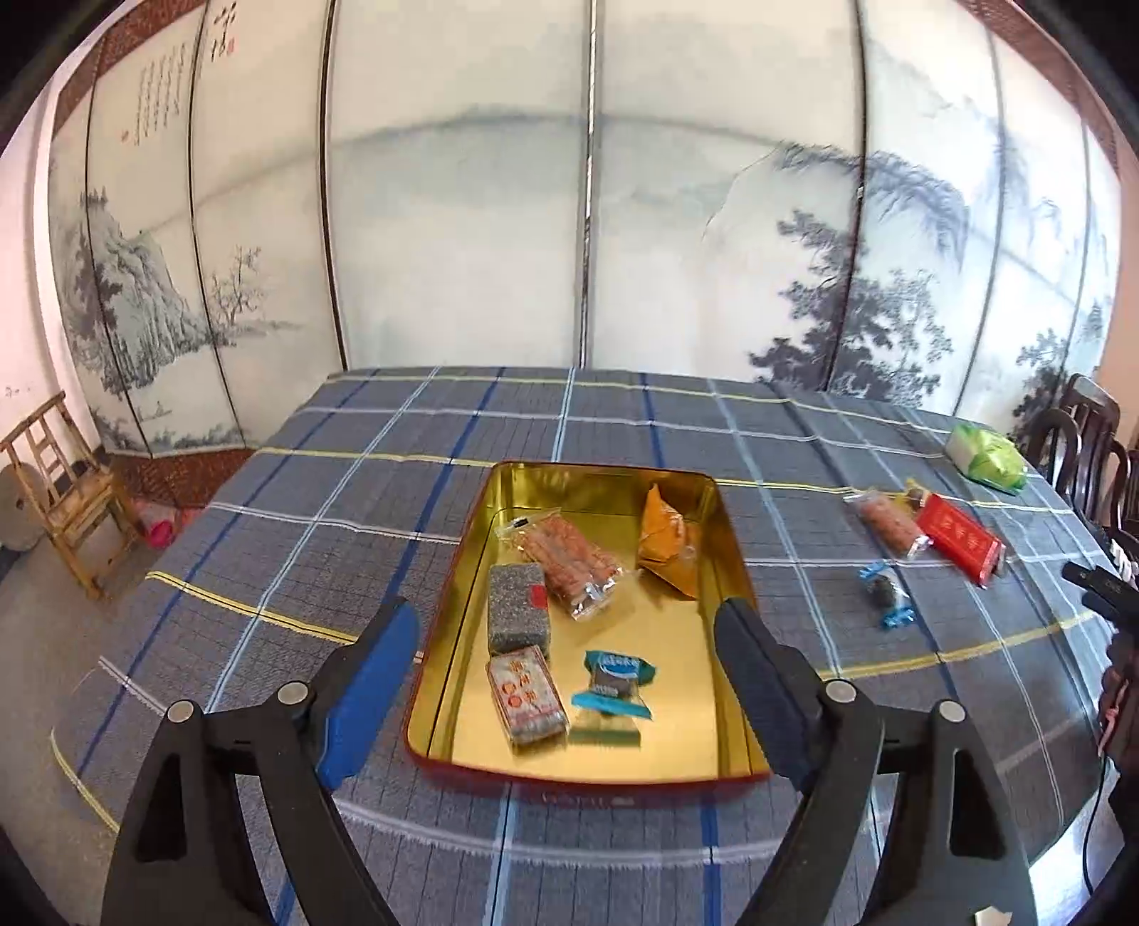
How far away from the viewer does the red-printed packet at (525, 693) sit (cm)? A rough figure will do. Close to 21 cm.
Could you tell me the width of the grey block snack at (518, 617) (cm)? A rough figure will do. Looks like 4 cm.
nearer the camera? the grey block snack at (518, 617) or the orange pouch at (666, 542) It's the grey block snack.
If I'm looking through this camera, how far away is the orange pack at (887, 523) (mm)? It's 344 mm away.
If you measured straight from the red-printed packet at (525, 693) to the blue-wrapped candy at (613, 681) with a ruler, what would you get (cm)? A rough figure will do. Straight line: 5 cm.
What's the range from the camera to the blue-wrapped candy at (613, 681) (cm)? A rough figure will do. 22 cm, roughly.
